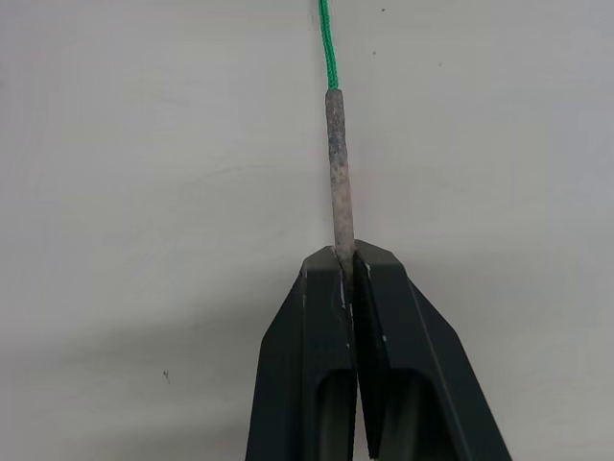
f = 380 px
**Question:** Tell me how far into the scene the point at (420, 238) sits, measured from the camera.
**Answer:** 0.104 m

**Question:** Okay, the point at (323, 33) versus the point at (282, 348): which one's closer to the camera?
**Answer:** the point at (282, 348)

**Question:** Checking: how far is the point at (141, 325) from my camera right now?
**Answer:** 0.096 m

